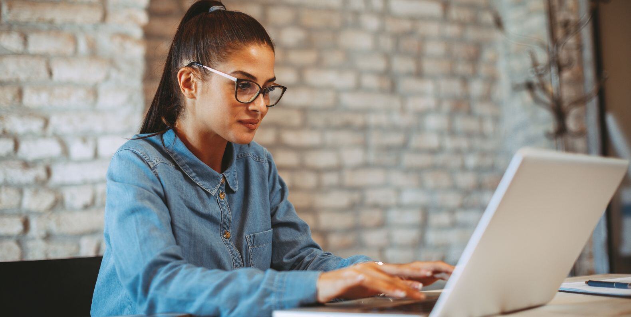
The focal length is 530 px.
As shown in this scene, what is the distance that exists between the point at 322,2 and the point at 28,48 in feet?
5.12

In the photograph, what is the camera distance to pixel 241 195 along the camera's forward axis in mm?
1505

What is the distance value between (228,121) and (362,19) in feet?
6.54

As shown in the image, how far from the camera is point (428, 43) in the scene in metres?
3.34

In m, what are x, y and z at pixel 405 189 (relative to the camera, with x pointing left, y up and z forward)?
(-0.54, -0.18, 3.21)

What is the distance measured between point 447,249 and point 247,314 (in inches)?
101

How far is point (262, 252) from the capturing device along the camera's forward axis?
1.49 meters

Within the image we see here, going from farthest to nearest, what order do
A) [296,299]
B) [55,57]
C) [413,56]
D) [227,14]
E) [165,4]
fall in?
[413,56], [165,4], [55,57], [227,14], [296,299]

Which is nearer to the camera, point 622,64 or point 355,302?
point 355,302

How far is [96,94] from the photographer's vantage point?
2.27 meters

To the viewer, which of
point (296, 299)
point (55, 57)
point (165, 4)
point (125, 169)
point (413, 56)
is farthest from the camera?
point (413, 56)

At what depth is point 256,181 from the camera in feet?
5.15

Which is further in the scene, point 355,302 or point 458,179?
point 458,179

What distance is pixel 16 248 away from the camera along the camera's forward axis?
2115 mm

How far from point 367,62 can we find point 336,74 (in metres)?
0.23

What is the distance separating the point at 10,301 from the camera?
1282 mm

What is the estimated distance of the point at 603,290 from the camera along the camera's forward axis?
1.16 metres

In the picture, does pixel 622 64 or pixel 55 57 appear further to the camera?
pixel 622 64

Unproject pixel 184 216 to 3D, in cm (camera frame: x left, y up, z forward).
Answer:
(31, -14, 127)

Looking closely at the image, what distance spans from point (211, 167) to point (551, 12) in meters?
2.50

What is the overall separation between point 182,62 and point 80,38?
40.9 inches

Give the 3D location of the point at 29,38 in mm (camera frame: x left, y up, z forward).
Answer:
(1176, 496, 2188)

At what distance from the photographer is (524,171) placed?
73 cm
